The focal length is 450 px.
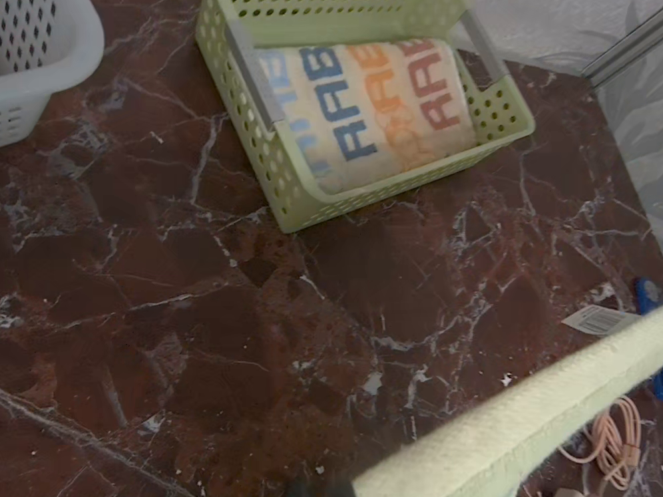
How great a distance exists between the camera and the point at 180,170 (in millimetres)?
357

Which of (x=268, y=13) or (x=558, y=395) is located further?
(x=268, y=13)

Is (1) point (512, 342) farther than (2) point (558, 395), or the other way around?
(1) point (512, 342)

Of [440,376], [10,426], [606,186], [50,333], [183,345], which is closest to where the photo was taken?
[10,426]

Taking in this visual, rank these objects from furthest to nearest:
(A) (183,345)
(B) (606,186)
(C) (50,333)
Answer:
(B) (606,186) → (A) (183,345) → (C) (50,333)

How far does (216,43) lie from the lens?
37.1 centimetres

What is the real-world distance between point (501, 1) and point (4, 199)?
24.00 inches

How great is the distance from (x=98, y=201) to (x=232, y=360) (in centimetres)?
14.4

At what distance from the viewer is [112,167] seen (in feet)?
1.090

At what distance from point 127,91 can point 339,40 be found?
0.243 m

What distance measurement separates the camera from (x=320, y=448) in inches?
13.24

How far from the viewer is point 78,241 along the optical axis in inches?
11.99

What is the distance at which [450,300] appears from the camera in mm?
449

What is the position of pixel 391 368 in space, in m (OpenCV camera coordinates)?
(0.051, 0.097, 0.389)

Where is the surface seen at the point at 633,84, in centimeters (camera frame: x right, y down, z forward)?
(49.9, -25.4, 75.3)

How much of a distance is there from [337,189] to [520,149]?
32.4 cm

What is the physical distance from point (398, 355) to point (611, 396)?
246mm

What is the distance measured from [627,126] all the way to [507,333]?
507 mm

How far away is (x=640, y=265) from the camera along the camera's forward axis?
2.102 ft

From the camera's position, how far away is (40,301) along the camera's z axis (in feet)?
0.927

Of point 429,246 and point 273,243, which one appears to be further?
point 429,246

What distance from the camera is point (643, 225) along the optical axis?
68.6 cm

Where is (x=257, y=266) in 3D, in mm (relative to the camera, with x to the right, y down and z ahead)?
(-60, 14, 361)
